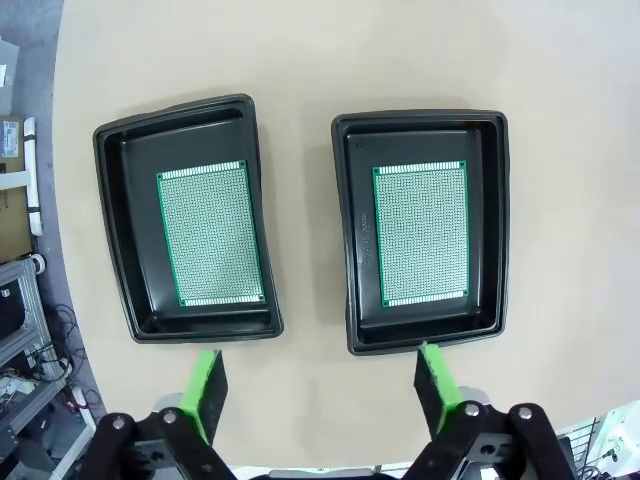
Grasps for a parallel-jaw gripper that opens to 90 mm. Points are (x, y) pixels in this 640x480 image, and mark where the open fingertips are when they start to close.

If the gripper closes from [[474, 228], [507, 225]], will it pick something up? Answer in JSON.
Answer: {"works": true}

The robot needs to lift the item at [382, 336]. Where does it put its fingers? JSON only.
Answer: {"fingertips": [[329, 284], [374, 277]]}

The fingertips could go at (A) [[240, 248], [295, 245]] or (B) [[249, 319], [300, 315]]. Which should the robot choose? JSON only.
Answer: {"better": "A", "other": "finger_hits_object"}

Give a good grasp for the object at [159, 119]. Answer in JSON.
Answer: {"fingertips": [[196, 226], [281, 216]]}

